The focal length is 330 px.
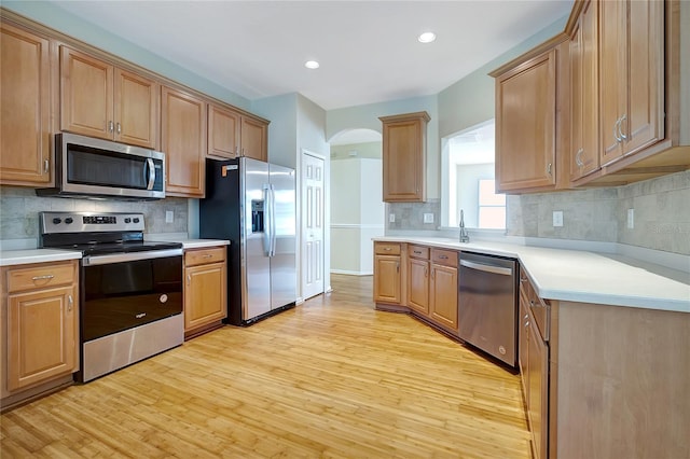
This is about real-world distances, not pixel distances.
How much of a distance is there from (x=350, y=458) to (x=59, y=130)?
2876mm

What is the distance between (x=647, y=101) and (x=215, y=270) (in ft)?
11.1

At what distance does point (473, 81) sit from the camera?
3.67 meters

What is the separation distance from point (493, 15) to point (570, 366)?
2.70 metres

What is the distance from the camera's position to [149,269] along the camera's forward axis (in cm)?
269

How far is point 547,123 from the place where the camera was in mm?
2402

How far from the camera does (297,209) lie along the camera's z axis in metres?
4.35

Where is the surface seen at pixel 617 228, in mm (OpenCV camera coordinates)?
(1946, -4, 2342)

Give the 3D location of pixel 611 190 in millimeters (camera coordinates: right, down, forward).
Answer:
(1952, -288, 2396)

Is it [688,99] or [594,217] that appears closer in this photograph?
[688,99]

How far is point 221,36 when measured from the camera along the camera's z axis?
9.67 ft

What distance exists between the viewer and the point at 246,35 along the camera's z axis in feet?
9.64

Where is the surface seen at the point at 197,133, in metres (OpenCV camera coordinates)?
(-1.56, -1.02, 3.48)

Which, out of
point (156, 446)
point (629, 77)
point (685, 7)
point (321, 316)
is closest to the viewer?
point (685, 7)

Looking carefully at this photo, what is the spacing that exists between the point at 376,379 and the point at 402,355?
504 millimetres

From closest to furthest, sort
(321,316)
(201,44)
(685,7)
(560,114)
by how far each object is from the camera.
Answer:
(685,7) → (560,114) → (201,44) → (321,316)

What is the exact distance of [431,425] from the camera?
1812mm

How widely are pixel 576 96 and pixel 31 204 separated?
391 cm

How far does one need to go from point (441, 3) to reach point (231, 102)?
2.81 metres

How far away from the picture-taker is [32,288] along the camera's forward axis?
2021 millimetres

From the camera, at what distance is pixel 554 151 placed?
7.72 feet

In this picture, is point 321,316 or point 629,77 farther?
point 321,316

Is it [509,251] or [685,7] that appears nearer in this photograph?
[685,7]
